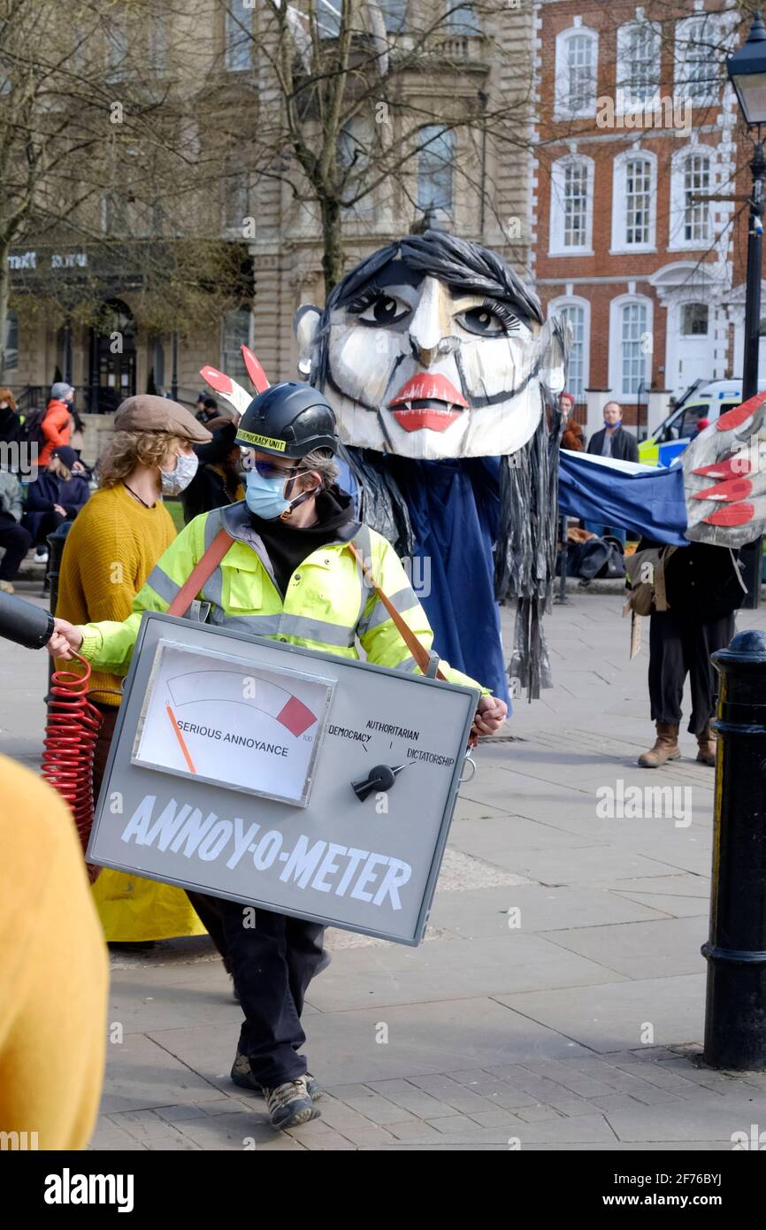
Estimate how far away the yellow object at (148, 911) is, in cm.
519.9
